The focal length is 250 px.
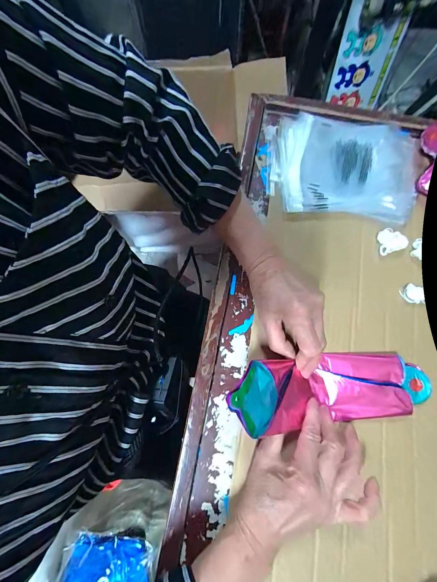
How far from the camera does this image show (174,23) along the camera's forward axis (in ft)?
2.443

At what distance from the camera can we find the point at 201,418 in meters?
0.299

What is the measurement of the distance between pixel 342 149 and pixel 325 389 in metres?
0.357

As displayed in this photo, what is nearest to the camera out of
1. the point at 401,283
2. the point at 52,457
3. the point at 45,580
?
the point at 52,457

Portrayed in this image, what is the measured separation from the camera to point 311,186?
368 mm

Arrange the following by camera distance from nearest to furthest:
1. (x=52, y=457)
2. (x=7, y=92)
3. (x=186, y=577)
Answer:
(x=7, y=92) < (x=52, y=457) < (x=186, y=577)

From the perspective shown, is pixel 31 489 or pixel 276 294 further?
pixel 276 294

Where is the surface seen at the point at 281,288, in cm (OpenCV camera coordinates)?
(7.0, -0.3, 27.5)

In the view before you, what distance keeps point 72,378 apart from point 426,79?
5.238 feet

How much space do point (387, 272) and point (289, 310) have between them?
19.0 cm

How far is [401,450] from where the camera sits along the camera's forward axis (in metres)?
0.325

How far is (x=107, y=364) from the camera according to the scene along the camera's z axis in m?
0.228

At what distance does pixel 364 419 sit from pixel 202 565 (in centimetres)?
23.6

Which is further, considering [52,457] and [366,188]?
[366,188]

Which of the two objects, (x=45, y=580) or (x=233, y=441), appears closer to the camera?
(x=233, y=441)

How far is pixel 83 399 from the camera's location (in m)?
0.198

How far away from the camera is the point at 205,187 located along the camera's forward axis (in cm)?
26.3

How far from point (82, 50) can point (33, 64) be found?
4.2 cm

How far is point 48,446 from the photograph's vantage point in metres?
0.180

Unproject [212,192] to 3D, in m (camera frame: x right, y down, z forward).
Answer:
(-0.006, -0.104, 0.260)

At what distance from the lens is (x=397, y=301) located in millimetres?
346

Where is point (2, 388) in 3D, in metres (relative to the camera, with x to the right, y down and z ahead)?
(-0.132, 0.060, 0.151)

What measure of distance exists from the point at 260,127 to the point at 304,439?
1.482 ft
